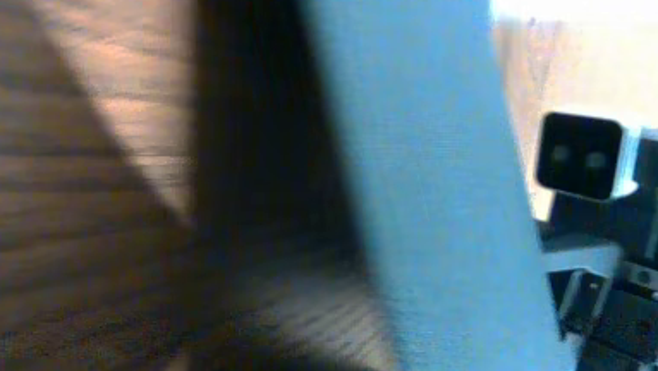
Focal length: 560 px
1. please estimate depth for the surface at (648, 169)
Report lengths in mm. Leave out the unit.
288
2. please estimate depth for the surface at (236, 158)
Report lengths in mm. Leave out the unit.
109
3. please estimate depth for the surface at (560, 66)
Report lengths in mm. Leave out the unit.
887
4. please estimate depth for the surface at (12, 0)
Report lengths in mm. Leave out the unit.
59
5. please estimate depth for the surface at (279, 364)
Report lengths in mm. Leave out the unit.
150
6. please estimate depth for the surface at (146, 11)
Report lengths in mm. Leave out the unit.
79
